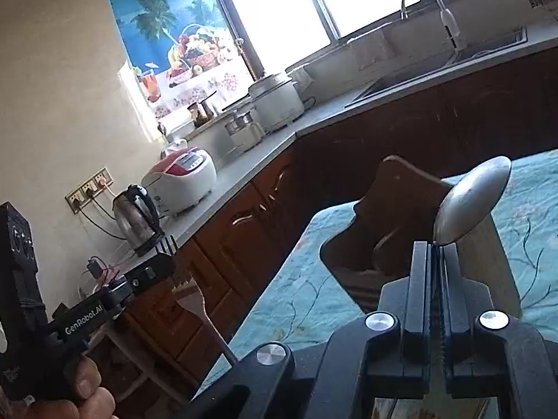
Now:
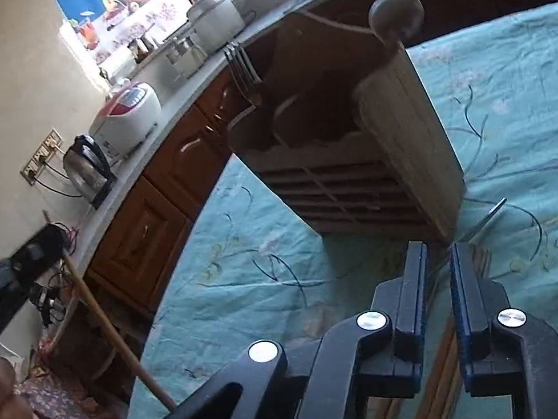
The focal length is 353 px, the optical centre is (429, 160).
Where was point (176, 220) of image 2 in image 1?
[219, 287]
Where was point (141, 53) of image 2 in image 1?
[201, 117]
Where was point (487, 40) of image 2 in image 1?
[544, 173]
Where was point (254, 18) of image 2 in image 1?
[313, 105]
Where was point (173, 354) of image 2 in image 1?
hidden
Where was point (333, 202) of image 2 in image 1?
hidden
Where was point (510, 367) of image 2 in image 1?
on the gripper
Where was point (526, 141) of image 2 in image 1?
out of view
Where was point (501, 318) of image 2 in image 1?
on the gripper
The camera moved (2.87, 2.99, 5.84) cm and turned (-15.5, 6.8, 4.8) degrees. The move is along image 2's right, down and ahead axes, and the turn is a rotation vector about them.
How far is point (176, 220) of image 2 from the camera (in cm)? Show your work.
Same point in image 1: (219, 287)
Lens distortion: too large to triangulate
Depth ≈ 92.8 cm
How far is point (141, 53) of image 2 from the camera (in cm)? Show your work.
Same point in image 1: (201, 117)
Lens distortion: too large to triangulate
Depth ≈ 129.0 cm
